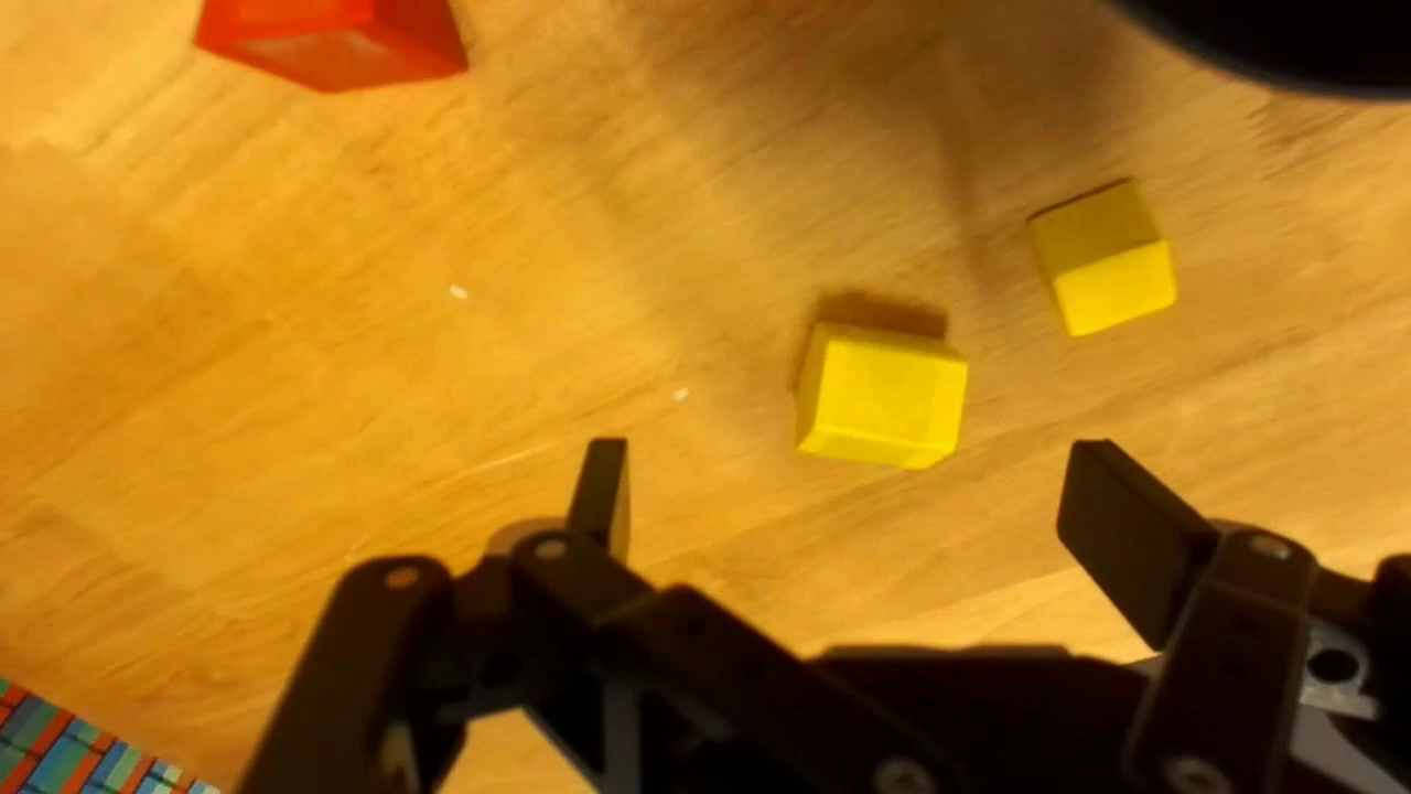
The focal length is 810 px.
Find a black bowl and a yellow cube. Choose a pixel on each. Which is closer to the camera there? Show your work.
Black bowl: at (1310, 45), depth ≈ 14.0 cm
Yellow cube: at (884, 378), depth ≈ 22.2 cm
Depths: 14.0 < 22.2
Closer: black bowl
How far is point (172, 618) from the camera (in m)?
0.36
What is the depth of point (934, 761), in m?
0.07
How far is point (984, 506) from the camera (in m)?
0.29
